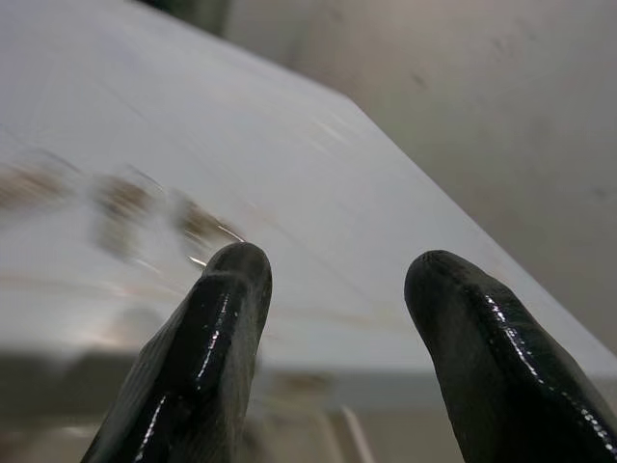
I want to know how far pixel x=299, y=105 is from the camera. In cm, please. The depth is 68.8 centimeters.
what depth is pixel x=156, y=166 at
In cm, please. Roughly 26.4 centimeters.
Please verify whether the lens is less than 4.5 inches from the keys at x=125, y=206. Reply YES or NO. NO
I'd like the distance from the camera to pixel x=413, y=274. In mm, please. Maybe 101 millimeters.
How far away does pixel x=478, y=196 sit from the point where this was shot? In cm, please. Roughly 87.5 centimeters from the viewpoint.
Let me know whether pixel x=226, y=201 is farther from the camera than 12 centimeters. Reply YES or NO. YES
